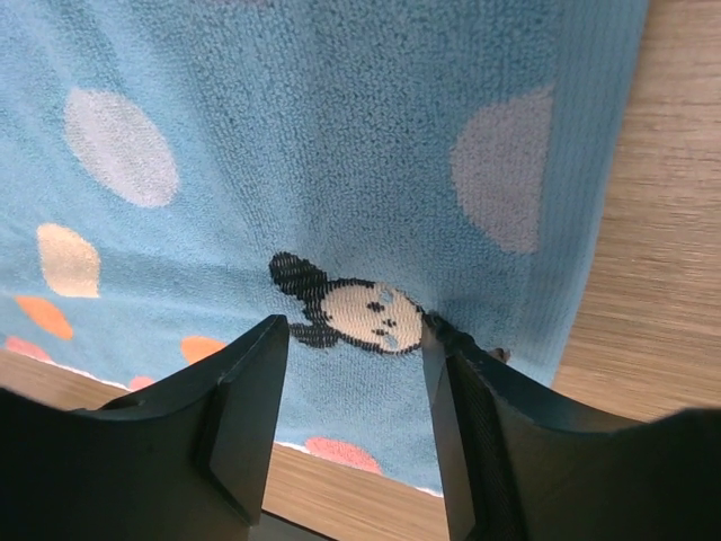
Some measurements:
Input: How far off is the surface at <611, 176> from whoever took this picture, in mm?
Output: 99mm
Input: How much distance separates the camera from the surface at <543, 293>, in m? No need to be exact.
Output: 0.13m
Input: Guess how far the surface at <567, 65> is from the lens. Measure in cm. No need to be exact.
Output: 9cm
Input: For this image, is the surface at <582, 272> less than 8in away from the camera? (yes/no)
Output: Yes
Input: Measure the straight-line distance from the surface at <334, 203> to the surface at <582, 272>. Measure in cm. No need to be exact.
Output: 7cm
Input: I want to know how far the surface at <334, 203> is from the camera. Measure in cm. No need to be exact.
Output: 13cm
